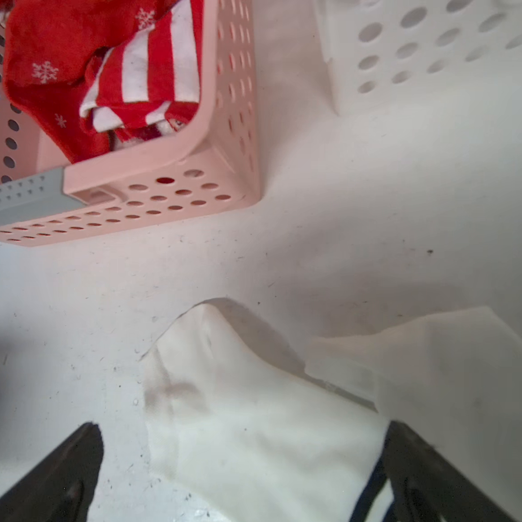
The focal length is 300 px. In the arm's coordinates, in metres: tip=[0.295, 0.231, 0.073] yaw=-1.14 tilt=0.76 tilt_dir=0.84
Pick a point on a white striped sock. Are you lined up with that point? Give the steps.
White striped sock: at (251, 433)
Where the gripper would land, going straight down: (287, 400)
Error right in the picture: about -0.019 m
Error up in the picture: about -0.018 m
Picture right, in the arm's axes = (cos(yaw), sin(yaw)) = (cos(-1.14), sin(-1.14)) = (0.418, -0.909)
Picture up, in the arm's axes = (-sin(yaw), cos(yaw)) = (0.909, 0.418)
Move = error right * picture right + error up * picture up = -0.019 * (0.418, -0.909) + (-0.018) * (0.909, 0.418) = (-0.024, 0.010) m
New position = tip + move = (0.295, 0.231) + (-0.024, 0.010) = (0.271, 0.241) m
Length of the move = sqrt((-0.024)^2 + 0.010^2) = 0.026 m
Lined up (within 0.02 m)? 0.026 >= 0.02, so no
